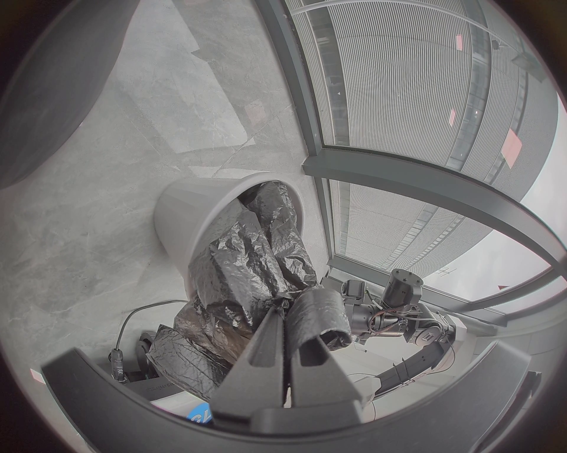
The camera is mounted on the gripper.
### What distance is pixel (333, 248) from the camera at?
170.4 cm.

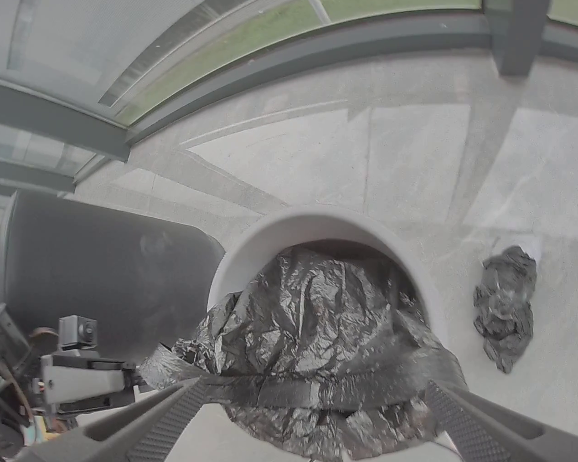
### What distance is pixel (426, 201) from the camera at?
36.4 cm.

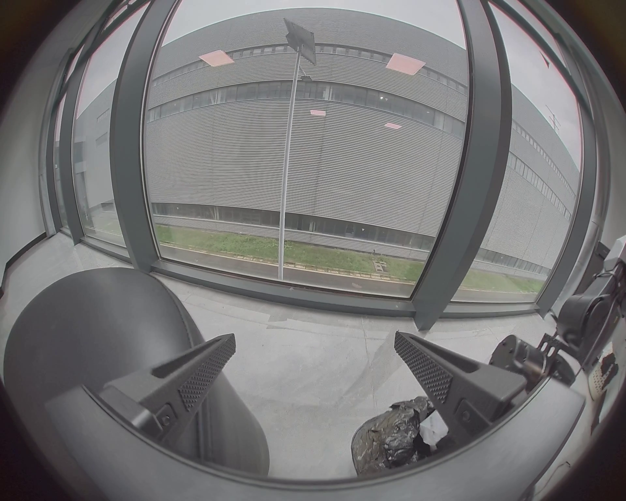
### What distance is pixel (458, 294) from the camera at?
72.6 cm.

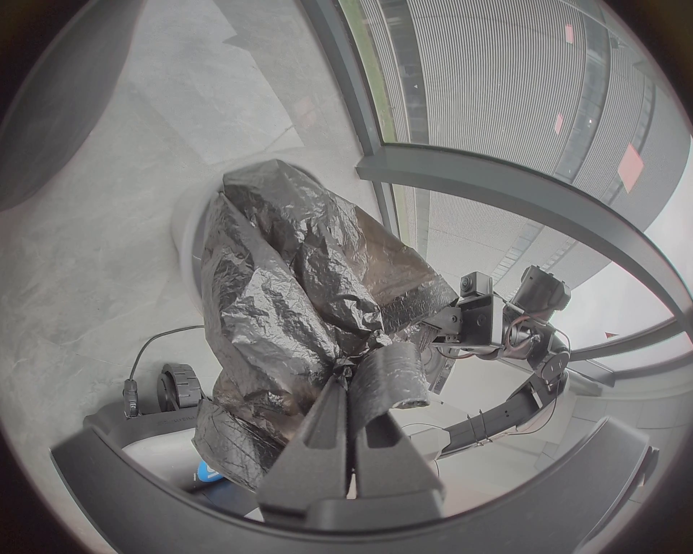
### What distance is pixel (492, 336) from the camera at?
14.8 cm.

